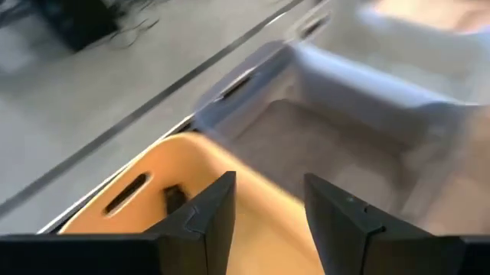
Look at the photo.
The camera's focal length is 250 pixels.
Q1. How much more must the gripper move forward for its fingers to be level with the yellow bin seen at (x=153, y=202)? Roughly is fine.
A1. The gripper's remaining advance to be level with the yellow bin seen at (x=153, y=202) is 10 centimeters.

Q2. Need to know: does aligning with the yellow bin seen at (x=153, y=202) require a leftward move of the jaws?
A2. yes

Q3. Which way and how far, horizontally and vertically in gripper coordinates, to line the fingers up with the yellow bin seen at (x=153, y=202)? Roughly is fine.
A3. Aligning the claw with the yellow bin seen at (x=153, y=202) in the gripper's own frame takes 10 centimeters to the left and 8 centimeters down.

